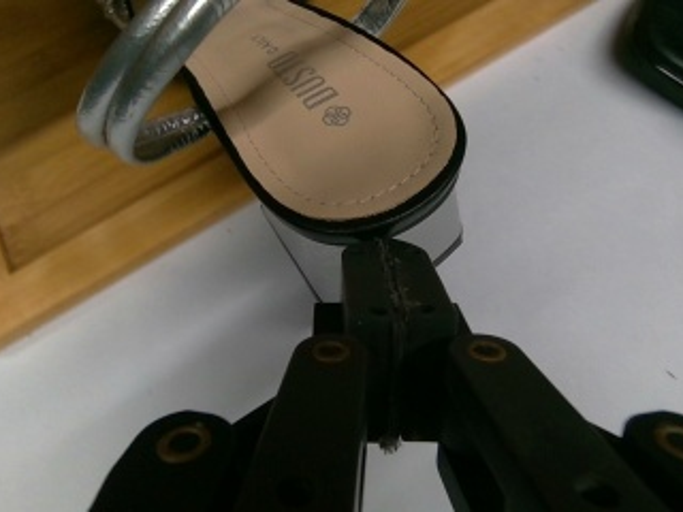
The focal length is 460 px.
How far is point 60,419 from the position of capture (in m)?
0.161

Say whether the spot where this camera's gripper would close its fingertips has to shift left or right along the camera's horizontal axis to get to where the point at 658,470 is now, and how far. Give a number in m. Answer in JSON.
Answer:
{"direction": "right", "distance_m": 0.028}

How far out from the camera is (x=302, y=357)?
7.0cm

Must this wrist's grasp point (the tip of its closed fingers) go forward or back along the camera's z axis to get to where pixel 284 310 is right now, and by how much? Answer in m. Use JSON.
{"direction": "forward", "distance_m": 0.055}

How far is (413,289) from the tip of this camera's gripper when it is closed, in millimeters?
28

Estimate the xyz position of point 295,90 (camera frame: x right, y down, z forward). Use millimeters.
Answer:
(-12, -44, 124)

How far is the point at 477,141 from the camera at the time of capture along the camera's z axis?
0.185 metres

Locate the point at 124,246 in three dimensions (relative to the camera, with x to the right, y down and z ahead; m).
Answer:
(-0.080, -0.004, 0.171)

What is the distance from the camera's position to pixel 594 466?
0.051 metres

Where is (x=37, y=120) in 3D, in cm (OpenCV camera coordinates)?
(-13.2, -5.9, 20.0)

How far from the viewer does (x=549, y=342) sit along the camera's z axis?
157 millimetres

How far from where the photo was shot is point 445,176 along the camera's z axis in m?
0.099

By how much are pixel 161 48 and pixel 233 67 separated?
36 mm

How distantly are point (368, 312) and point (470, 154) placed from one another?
4.86 inches

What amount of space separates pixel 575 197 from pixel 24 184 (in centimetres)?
21.9

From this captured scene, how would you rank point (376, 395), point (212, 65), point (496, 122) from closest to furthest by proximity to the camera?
point (376, 395) → point (212, 65) → point (496, 122)

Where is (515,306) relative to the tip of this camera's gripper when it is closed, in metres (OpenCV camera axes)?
(0.051, 0.010, 0.049)

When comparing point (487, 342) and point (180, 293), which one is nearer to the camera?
point (487, 342)

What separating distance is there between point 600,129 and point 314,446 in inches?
7.16

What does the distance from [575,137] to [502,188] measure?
38mm

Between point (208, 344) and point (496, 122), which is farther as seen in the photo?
point (496, 122)

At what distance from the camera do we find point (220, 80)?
135mm

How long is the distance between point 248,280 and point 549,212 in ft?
0.378

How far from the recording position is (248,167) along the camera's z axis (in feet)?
0.373

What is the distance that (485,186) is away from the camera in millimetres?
178

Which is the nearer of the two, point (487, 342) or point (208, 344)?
point (487, 342)

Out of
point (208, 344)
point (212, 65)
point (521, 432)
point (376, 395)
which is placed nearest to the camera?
point (521, 432)
